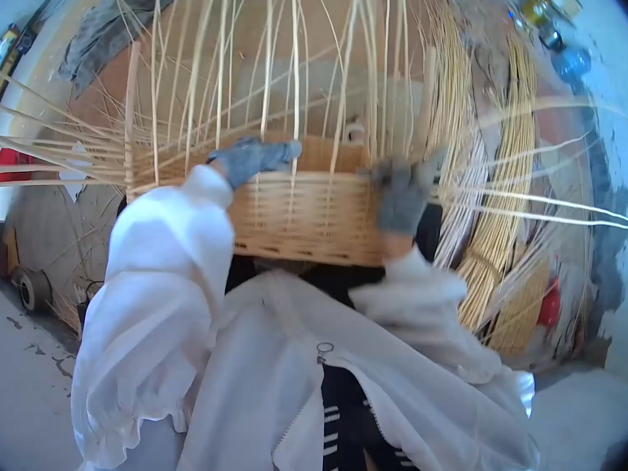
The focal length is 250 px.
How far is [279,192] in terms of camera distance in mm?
361

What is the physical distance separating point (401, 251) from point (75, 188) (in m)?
1.43

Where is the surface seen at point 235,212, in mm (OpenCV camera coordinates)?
(-120, -35, 373)

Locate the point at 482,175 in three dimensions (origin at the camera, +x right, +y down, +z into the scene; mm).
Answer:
(718, -248, 875)

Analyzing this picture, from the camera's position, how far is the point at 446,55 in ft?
2.94

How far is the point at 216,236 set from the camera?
10.35 inches

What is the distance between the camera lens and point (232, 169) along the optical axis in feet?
0.90

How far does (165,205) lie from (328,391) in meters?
0.24

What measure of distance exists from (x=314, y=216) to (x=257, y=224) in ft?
0.29

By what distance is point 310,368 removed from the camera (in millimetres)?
245

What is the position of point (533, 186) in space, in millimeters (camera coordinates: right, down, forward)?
(1105, -234, 889)

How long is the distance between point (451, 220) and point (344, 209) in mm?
676

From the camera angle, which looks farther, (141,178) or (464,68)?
(464,68)

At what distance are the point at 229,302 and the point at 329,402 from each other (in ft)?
0.80

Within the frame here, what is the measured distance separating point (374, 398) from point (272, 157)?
289mm

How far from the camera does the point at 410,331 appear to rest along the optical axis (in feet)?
1.08

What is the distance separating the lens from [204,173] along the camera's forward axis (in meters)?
0.26

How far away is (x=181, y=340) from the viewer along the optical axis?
0.21 meters

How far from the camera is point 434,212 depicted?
0.43m
